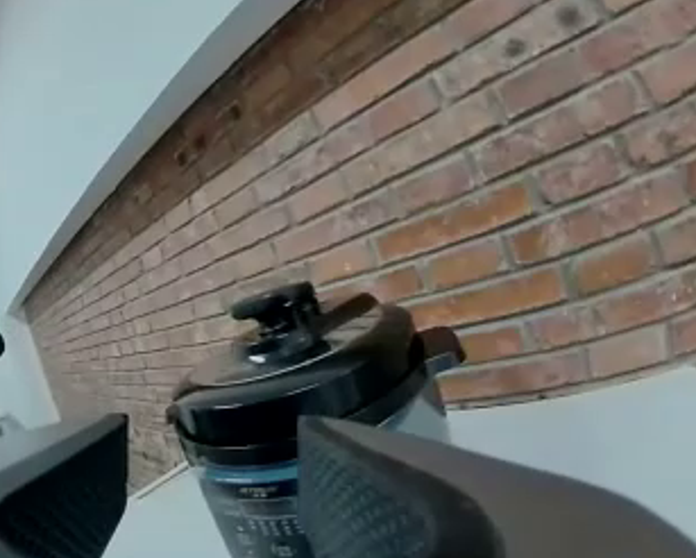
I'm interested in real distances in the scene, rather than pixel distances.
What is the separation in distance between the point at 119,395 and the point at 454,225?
135.6 centimetres

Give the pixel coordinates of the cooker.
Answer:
(295, 418)

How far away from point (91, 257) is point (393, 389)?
4.004 ft

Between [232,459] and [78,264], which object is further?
[78,264]

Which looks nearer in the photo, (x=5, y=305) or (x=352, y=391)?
(x=352, y=391)

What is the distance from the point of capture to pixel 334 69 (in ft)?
1.665

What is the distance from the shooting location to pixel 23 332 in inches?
68.75

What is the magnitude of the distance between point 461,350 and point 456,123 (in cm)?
31.4

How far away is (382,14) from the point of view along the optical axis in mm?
454

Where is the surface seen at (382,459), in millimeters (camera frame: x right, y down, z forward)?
(10, 44, 84)

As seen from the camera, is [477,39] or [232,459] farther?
[477,39]

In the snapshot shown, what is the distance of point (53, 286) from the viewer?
1.293 m

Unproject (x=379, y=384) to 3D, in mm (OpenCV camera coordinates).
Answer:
(25, 75, 255)

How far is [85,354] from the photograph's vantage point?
4.095 feet

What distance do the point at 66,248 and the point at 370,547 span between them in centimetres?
157.5

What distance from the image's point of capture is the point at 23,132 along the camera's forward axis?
803mm

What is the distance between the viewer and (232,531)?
23.2cm

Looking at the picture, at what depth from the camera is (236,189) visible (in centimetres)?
64.7
